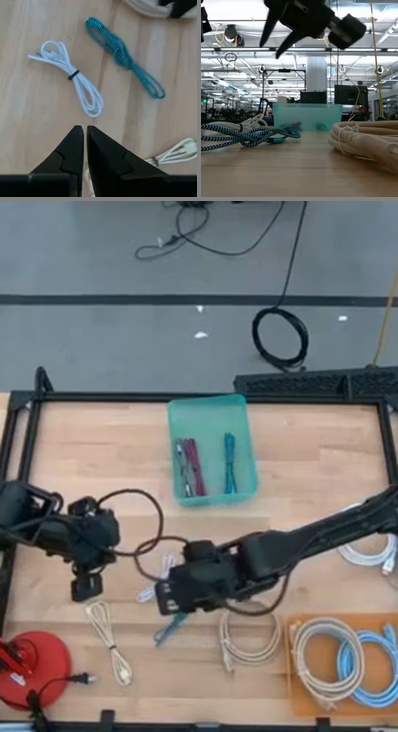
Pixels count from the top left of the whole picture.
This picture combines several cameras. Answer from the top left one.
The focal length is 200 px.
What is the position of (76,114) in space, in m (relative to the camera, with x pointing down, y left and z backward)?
(0.021, 0.030, -0.271)

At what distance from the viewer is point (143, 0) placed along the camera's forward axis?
1.053ft

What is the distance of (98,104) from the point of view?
26.3 centimetres

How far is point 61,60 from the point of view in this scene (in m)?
0.25

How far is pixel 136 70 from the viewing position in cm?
29.6

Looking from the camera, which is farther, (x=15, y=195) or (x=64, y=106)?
(x=64, y=106)

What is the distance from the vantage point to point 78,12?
293 mm

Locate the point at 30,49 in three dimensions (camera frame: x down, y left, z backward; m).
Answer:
(-0.069, 0.095, -0.263)

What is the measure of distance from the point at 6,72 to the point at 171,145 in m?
0.26

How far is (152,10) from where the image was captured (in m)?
0.33

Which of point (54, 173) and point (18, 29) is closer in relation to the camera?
point (54, 173)

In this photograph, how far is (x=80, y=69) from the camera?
281mm

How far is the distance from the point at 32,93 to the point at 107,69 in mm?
114

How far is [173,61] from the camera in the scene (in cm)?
32.9

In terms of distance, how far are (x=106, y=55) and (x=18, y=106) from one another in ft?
0.48

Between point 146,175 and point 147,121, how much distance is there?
0.25 meters

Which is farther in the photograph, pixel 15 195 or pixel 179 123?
pixel 179 123
